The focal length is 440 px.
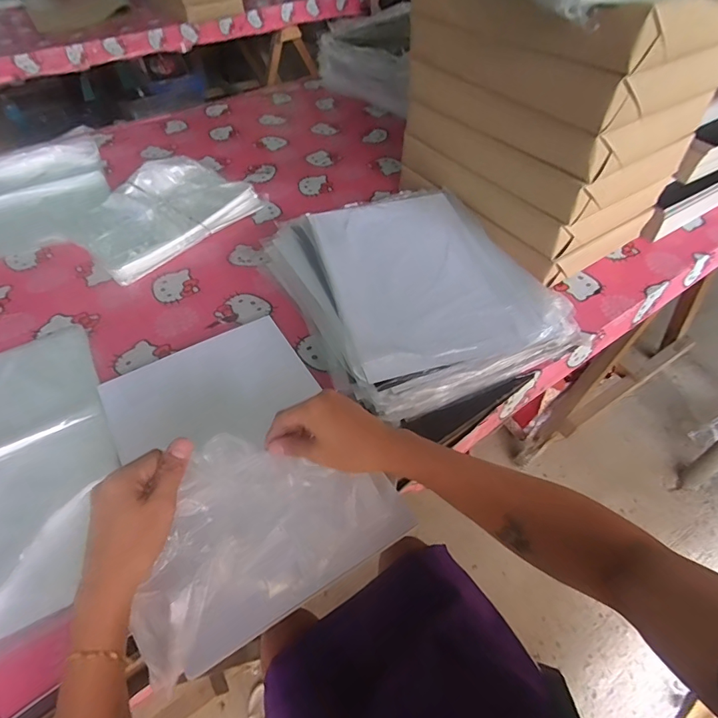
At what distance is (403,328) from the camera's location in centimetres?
59.7

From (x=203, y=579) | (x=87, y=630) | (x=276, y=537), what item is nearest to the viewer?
(x=87, y=630)

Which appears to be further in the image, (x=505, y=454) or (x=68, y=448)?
(x=505, y=454)

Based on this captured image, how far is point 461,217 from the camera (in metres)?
0.766

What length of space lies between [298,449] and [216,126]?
1.112 m

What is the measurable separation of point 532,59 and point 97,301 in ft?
2.430

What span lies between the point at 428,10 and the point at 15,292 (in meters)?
0.819

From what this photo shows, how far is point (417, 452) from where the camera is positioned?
40.1 cm

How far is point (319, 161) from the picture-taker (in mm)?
1057

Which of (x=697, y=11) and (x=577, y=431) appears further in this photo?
(x=577, y=431)

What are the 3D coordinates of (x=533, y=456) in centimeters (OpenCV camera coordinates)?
(57.1, 32.0, 145.9)

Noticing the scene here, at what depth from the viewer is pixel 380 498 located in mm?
480

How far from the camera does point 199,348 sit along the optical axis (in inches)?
25.29

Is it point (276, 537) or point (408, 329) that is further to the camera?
point (408, 329)

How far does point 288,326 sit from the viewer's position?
0.695m

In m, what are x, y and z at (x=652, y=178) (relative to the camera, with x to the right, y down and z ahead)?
(0.490, -0.301, 0.743)

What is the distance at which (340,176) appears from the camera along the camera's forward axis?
101.2cm

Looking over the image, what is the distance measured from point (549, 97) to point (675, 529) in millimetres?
1432

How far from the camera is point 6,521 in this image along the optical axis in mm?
491

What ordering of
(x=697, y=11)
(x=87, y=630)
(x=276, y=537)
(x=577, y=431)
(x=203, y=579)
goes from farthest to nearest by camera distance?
(x=577, y=431)
(x=697, y=11)
(x=276, y=537)
(x=203, y=579)
(x=87, y=630)

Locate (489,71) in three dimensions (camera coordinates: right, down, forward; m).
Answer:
(0.191, -0.421, 0.651)

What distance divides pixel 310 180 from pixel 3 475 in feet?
2.552

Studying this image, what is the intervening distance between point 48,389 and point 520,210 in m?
0.747
